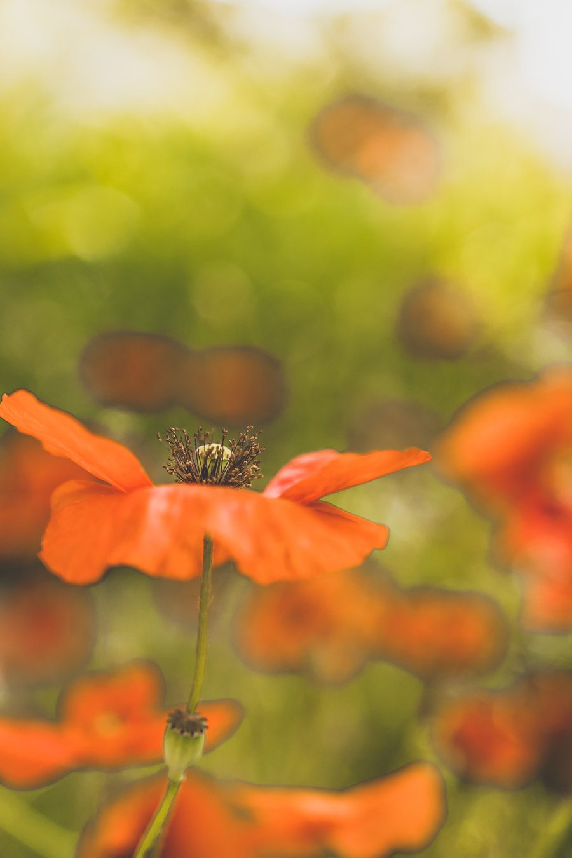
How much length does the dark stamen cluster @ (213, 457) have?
Roughly 0.7 inches at its longest.

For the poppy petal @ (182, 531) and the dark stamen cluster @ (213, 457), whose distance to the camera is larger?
I'd go with the dark stamen cluster.

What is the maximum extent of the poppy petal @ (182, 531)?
1.7 inches.

